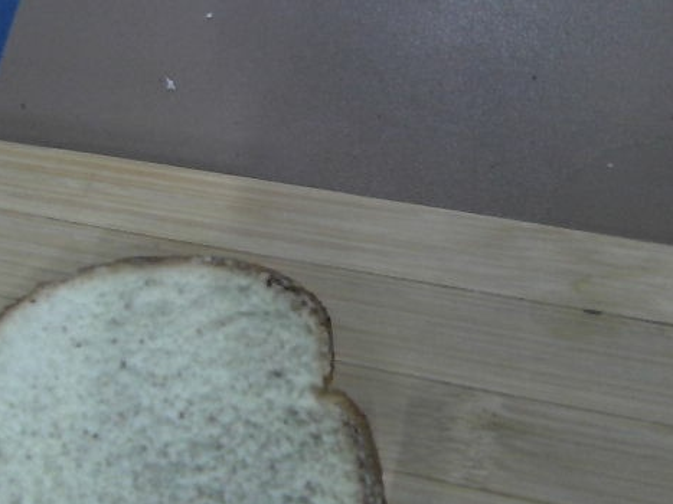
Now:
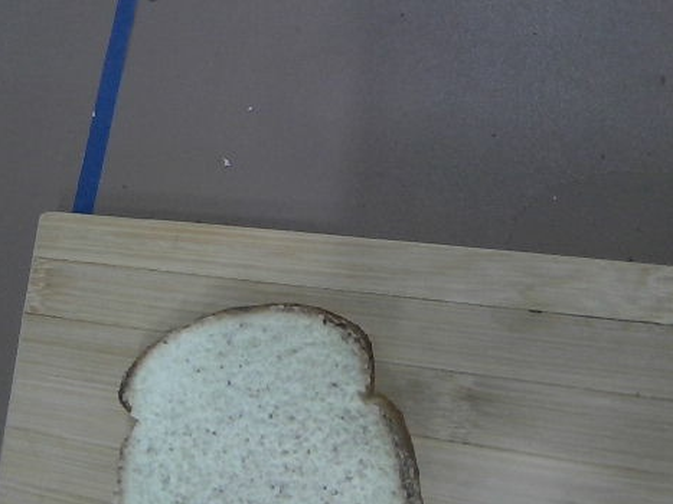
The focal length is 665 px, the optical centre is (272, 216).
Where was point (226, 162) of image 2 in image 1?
[170, 83]
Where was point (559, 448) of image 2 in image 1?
[615, 503]
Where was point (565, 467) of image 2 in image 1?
out of view
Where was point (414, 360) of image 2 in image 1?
[419, 370]
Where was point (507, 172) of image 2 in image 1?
[550, 126]
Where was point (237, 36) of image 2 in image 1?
out of view
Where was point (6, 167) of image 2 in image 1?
out of view
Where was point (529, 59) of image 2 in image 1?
out of view
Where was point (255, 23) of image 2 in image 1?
out of view
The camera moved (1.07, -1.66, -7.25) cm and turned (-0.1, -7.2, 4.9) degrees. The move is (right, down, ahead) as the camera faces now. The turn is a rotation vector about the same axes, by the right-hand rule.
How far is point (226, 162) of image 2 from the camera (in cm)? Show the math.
Same point in image 1: (170, 83)
Lens distortion: small
Without the rotation = (170, 83) rotated by (0.1, 7.2, -4.9) degrees = (243, 89)
Shift in y = 89 − 162 = -73 px
Pixels from centre = 89 − 216 = -127 px
Depth = (focal length × move down − pixels from centre × move ahead) ÷ shift = (665 × (-1.66) − (-127) × (-7.25)) ÷ (-73) = (-1103.9 − 920.75) ÷ (-73) = -2024.65 ÷ (-73) = 27.7 cm
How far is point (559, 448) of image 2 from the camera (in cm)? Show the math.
Same point in image 1: (615, 503)
Lens distortion: small
Without the rotation = (615, 503) rotated by (0.1, 7.2, -4.9) degrees = (754, 488)
Shift in x = 754 − 559 = 195 px
Pixels from centre = 754 − 272 = 482 px
Depth = (focal length × move right − pixels from centre × move ahead) ÷ shift = (665 × 1.07 − 482 × (-7.25)) ÷ 195 = (711.55 − (-3494.5)) ÷ 195 = 4206.05 ÷ 195 = 21.6 cm
